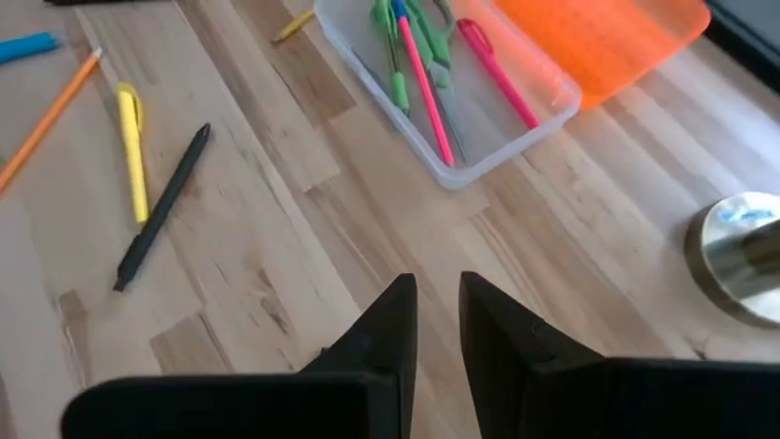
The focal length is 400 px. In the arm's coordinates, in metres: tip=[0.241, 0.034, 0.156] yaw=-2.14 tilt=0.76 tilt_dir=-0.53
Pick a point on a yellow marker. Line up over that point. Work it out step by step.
Yellow marker: at (131, 114)
Where the gripper would land: (422, 346)
Gap right in the picture ≈ -0.238 m
Gap up in the picture ≈ 0.183 m
Picture right, in the arm's axes = (cos(yaw), sin(yaw)) = (cos(-2.14), sin(-2.14)) = (-0.539, -0.842)
Picture up, in the arm's axes = (-sin(yaw), cos(yaw)) = (0.842, -0.539)
Move = gap right · picture right + gap up · picture up = -0.238 · (-0.539, -0.842) + 0.183 · (0.842, -0.539) = (0.282, 0.102) m
New position = tip + move = (0.241, 0.034) + (0.282, 0.102) = (0.523, 0.136) m
Length of the move = √(0.282² + 0.102²) = 0.300 m
Lined up before moving (within 0.02 m)? 0.300 ≥ 0.02, so no
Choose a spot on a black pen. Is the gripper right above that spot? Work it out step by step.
Black pen: at (144, 238)
Where the gripper would land: (422, 346)
Gap right in the picture ≈ -0.203 m
Gap up in the picture ≈ 0.074 m
Picture right, in the arm's axes = (cos(yaw), sin(yaw)) = (cos(-2.14), sin(-2.14)) = (-0.539, -0.842)
Picture up, in the arm's axes = (-sin(yaw), cos(yaw)) = (0.842, -0.539)
Move = gap right · picture right + gap up · picture up = -0.203 · (-0.539, -0.842) + 0.074 · (0.842, -0.539) = (0.172, 0.131) m
New position = tip + move = (0.241, 0.034) + (0.172, 0.131) = (0.413, 0.165) m
Length of the move = √(0.172² + 0.131²) = 0.216 m
Lined up (within 0.02 m)? 0.216 ≥ 0.02, so no
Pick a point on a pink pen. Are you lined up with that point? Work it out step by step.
Pink pen: at (472, 32)
Where the gripper would land: (422, 346)
Gap right in the picture ≈ 0.051 m
Gap up in the picture ≈ 0.268 m
Picture right, in the arm's axes = (cos(yaw), sin(yaw)) = (cos(-2.14), sin(-2.14)) = (-0.539, -0.842)
Picture up, in the arm's axes = (-sin(yaw), cos(yaw)) = (0.842, -0.539)
Move = gap right · picture right + gap up · picture up = 0.051 · (-0.539, -0.842) + 0.268 · (0.842, -0.539) = (0.198, -0.187) m
New position = tip + move = (0.241, 0.034) + (0.198, -0.187) = (0.439, -0.153) m
Length of the move = √(0.198² + (-0.187)²) = 0.272 m
Lined up (within 0.02 m)? 0.272 ≥ 0.02, so no
